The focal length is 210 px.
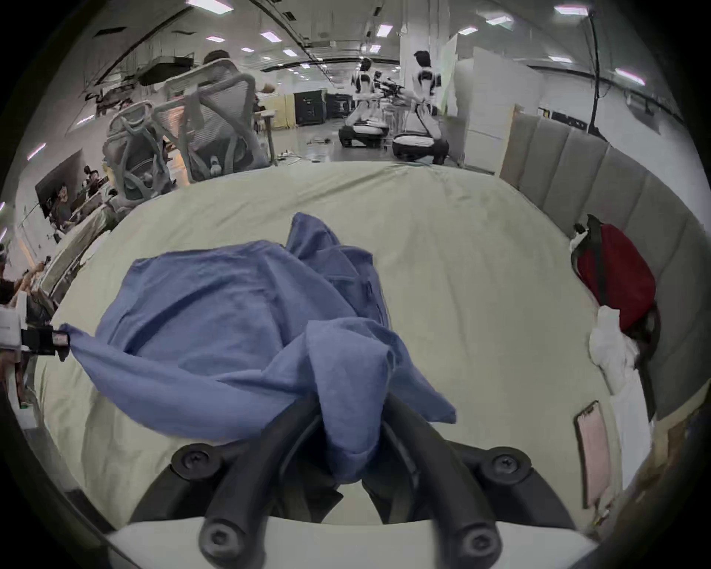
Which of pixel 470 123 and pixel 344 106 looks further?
pixel 344 106

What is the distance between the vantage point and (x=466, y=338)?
24.1 cm

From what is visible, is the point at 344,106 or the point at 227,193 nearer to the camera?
the point at 227,193

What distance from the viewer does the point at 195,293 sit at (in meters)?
0.28

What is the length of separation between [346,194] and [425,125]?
2.47m

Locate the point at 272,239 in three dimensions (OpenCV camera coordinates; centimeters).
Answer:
(-16.2, -8.8, 38.5)

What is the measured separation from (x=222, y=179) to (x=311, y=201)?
56.5 cm

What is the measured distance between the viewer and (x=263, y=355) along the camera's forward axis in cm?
21.9

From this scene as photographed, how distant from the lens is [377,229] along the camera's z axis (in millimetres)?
404

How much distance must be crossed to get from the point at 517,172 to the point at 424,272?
2.515 feet

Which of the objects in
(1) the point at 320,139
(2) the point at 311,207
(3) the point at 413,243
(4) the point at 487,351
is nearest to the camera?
(4) the point at 487,351

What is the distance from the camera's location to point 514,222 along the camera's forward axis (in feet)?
1.49

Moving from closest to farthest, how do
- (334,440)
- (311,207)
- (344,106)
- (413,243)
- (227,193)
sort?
(334,440), (413,243), (311,207), (227,193), (344,106)

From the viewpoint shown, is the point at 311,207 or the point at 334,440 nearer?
the point at 334,440

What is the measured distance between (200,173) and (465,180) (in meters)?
1.24

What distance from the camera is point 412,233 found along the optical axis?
0.40 meters

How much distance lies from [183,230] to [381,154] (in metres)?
2.92

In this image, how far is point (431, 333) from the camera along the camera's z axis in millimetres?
247

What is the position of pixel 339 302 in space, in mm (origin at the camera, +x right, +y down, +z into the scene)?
(-19, 22, 255)

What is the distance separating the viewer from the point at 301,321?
241mm

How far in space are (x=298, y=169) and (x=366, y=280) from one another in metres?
0.62

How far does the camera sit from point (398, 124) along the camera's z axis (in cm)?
276.3

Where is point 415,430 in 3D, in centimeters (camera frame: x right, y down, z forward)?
(2.2, 5.3, 6.3)
